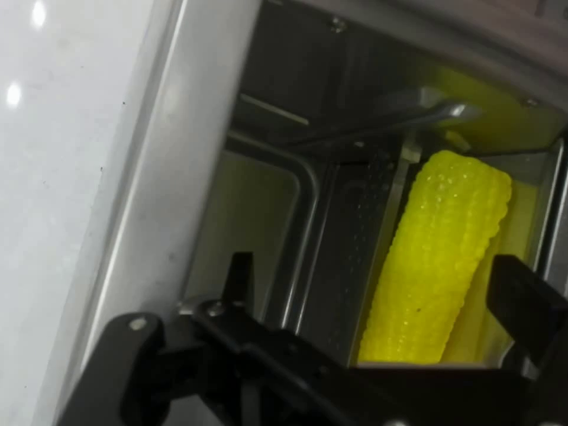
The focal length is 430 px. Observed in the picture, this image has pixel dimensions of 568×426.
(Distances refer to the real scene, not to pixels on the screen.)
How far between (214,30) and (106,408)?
11.6 centimetres

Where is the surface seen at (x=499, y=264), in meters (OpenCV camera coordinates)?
(0.076, 0.018, 0.152)

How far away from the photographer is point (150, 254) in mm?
144

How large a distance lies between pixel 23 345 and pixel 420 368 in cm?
37.3

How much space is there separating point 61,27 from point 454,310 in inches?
14.39

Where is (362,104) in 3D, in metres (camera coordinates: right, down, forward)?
(0.037, -0.052, 0.206)

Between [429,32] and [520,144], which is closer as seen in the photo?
[429,32]

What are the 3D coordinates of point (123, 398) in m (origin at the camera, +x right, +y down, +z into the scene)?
(-0.031, 0.036, 0.084)

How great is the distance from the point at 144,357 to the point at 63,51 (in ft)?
1.14

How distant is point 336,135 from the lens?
272 mm

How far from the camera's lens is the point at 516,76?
0.15 meters

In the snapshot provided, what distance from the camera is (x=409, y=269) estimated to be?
0.24 meters

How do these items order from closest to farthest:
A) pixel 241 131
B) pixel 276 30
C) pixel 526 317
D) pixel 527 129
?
pixel 526 317 < pixel 276 30 < pixel 527 129 < pixel 241 131

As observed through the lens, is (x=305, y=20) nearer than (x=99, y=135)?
Yes

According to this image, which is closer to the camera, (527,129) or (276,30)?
(276,30)

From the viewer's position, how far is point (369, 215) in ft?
0.95

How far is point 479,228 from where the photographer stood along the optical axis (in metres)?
0.22

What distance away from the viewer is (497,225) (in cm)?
21.4

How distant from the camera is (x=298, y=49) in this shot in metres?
0.17

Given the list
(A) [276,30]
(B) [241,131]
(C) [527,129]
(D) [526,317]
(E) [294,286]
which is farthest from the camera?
(E) [294,286]

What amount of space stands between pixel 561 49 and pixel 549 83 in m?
0.01

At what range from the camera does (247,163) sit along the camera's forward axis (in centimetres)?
38.1

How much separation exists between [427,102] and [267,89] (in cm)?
7.9
